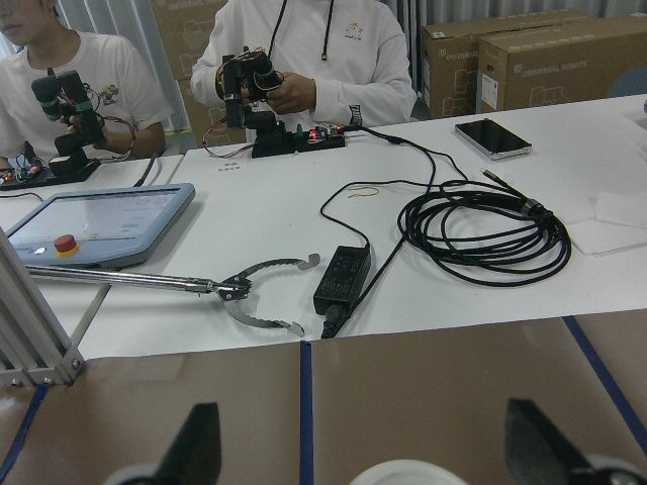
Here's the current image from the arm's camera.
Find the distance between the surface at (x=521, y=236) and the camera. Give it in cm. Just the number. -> 63.8
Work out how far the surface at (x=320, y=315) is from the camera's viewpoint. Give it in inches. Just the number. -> 22.5
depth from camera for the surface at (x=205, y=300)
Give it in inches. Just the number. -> 24.5
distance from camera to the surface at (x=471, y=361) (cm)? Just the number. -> 39.7
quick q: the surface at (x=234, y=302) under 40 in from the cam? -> Yes
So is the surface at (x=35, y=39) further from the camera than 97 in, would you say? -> No
